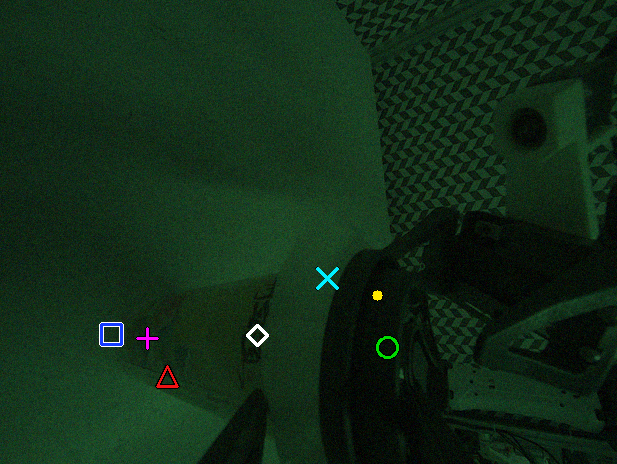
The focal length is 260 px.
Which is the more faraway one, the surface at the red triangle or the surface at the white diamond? the surface at the red triangle
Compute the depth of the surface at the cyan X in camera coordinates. 9.2 centimetres
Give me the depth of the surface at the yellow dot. 9.2 centimetres
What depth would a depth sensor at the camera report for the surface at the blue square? 17.7 centimetres
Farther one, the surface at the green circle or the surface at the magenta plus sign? the surface at the magenta plus sign
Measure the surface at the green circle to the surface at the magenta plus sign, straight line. 14.4 centimetres
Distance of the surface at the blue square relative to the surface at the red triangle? 7.1 centimetres
